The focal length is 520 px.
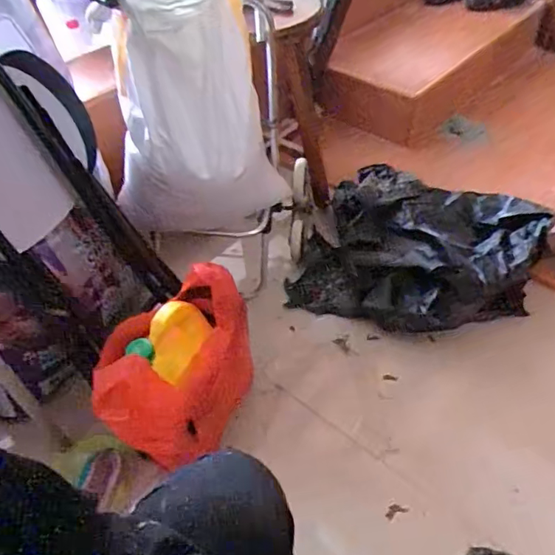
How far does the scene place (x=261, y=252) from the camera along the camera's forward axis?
137.1 cm

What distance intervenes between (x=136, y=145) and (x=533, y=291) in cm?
85.6

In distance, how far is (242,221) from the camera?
1.10 m

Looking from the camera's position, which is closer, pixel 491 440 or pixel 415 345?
pixel 491 440

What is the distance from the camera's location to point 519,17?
177.5 centimetres

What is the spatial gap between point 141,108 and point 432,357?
0.73 metres

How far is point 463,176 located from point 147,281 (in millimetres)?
1320

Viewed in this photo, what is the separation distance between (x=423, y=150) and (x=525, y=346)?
0.95 metres

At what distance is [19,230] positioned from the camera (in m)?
0.86

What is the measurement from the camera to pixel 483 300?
1070mm

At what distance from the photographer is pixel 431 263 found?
110.4cm

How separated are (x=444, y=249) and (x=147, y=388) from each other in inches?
27.35

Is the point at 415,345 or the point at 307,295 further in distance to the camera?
the point at 307,295

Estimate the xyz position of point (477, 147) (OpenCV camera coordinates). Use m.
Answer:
(0.702, -0.458, 1.767)

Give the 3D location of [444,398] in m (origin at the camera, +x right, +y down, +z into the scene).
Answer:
(0.309, 0.222, 0.955)

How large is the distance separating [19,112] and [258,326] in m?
0.61

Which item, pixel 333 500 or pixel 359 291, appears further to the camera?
pixel 359 291

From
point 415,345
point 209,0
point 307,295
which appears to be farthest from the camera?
point 307,295

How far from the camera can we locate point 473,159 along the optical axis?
1806 millimetres

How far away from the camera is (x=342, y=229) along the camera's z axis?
125.6 centimetres

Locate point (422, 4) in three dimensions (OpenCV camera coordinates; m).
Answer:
(0.509, -0.956, 1.744)

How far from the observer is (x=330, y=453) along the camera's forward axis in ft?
3.12

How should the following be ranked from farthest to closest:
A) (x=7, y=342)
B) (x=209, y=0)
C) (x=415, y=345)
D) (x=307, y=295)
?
(x=307, y=295) > (x=415, y=345) > (x=7, y=342) > (x=209, y=0)
